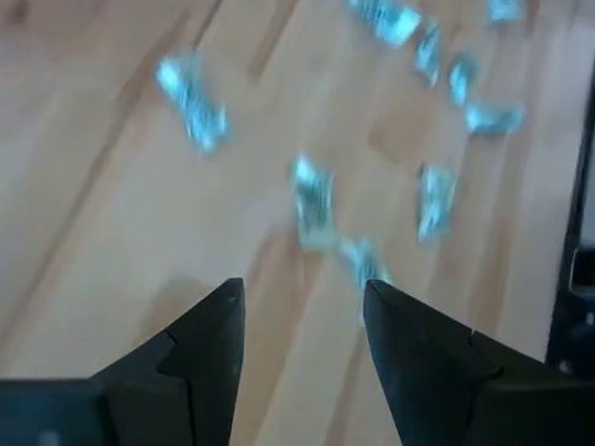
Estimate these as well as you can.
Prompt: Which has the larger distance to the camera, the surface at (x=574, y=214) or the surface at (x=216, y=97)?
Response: the surface at (x=574, y=214)

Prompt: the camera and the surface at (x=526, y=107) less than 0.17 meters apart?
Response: no

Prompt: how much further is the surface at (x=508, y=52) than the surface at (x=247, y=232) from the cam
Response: about 0.149 meters

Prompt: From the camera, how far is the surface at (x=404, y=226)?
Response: about 0.297 meters

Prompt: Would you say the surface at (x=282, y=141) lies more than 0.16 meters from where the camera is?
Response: yes

